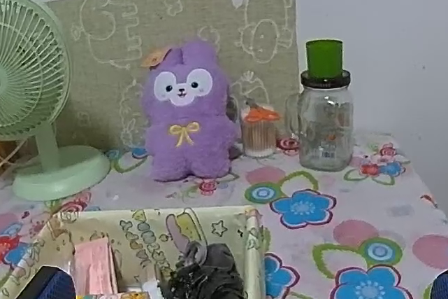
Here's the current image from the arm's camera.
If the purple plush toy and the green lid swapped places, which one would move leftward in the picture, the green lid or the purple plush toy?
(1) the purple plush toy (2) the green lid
2
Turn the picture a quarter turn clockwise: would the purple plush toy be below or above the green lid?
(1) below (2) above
2
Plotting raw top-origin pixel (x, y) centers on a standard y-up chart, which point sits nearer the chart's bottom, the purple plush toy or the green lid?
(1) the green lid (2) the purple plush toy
1
